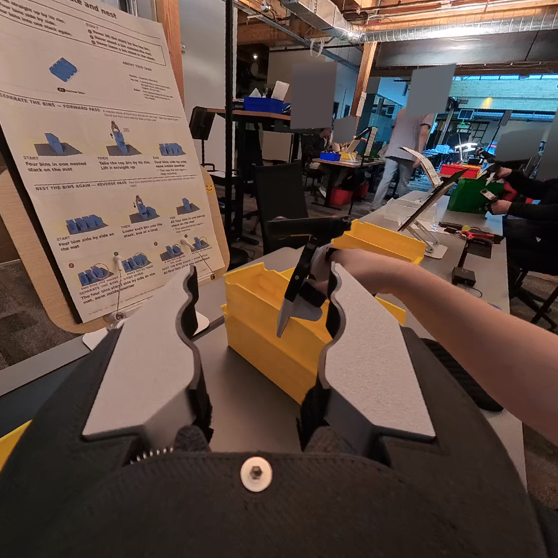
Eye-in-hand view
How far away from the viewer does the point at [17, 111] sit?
approximately 308 millimeters

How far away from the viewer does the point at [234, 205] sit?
approximately 2747 millimeters

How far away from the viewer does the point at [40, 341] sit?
approximately 1388 millimeters

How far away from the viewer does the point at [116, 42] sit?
approximately 407 millimeters

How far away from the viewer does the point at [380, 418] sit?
approximately 63 millimeters

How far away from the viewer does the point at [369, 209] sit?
approximately 5010 millimeters

